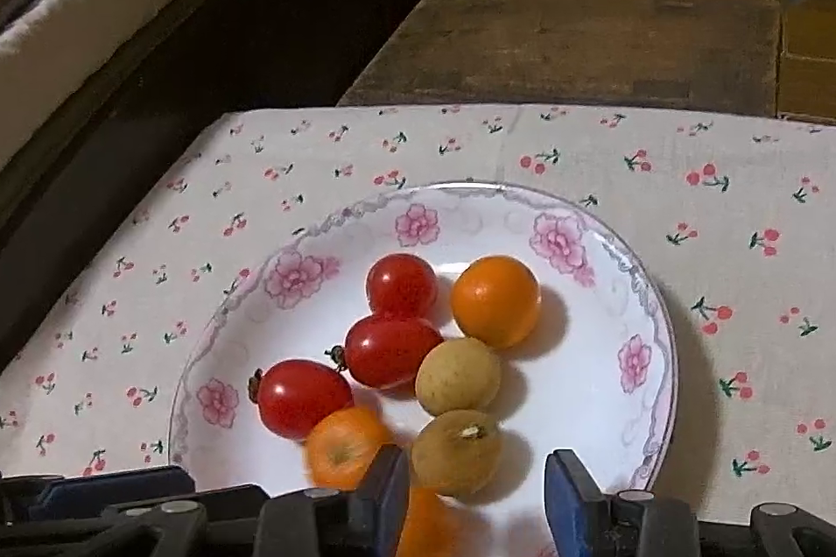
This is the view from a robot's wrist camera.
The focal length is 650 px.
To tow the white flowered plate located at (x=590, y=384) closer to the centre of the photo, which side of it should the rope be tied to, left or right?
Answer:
left
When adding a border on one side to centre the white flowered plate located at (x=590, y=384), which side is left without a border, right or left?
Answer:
left
